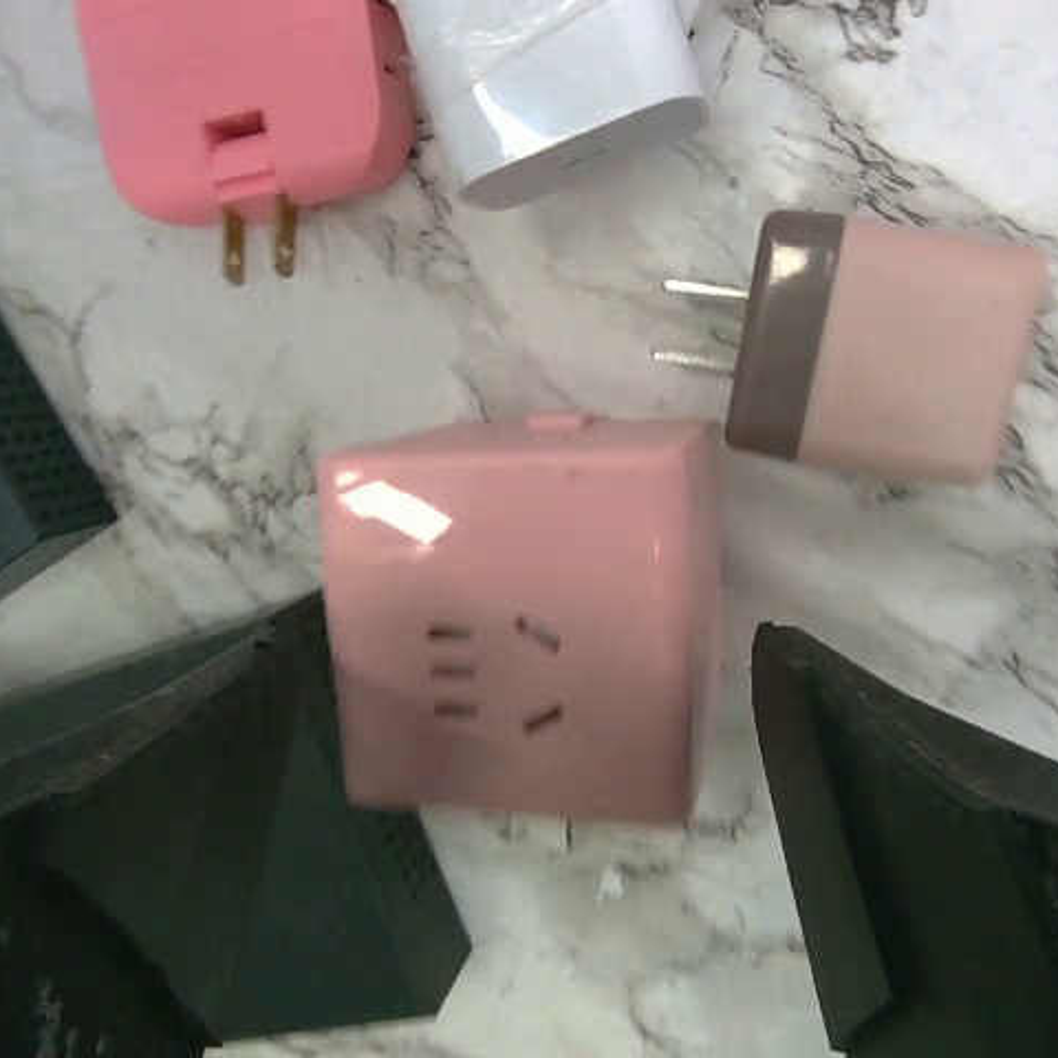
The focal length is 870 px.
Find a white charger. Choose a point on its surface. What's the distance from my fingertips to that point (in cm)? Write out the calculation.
Where the fingertips would meet: at (530, 648), depth ≈ 14.9 cm
White charger: at (541, 89), depth ≈ 12.8 cm
Forward = object depth - fingertip depth = 12.8 - 14.9 = -2.1 cm
Right of the fingertips ≈ 0.2 cm
Down from the fingertips ≈ -8.6 cm
Total distance = sqrt(forward^2 + right^2 + down^2) = sqrt((-2.1)^2 + 0.2^2 + (-8.6)^2) = 8.9 cm
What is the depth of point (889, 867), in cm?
8.9
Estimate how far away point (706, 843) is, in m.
0.196
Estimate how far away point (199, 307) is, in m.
0.200
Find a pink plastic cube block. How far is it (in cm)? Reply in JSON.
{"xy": [521, 571], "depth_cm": 12.8}
